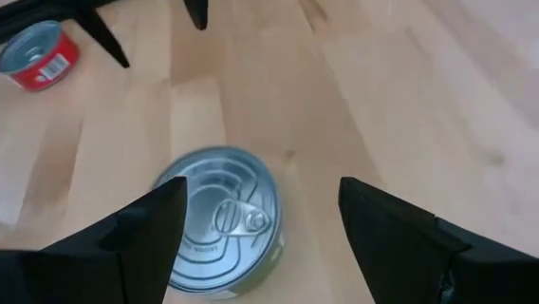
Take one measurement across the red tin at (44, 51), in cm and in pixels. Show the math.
Actual size ~ 7.4 cm
Opposite edges: (11, 77), (66, 35)
Size in the image = sqrt((66 - 11)**2 + (77 - 35)**2) = 69 px
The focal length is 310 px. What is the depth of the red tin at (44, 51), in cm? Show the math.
Depth = focal length * actual size / size in the image = 310 * 7.4 / 69 = 33.2 cm
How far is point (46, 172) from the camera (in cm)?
27.8
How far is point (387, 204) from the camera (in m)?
0.079
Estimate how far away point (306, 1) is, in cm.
30.6
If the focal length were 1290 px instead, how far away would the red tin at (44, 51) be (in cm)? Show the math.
Depth = focal length * actual size / size in the image = 1290 * 7.4 / 69 = 138.3 cm
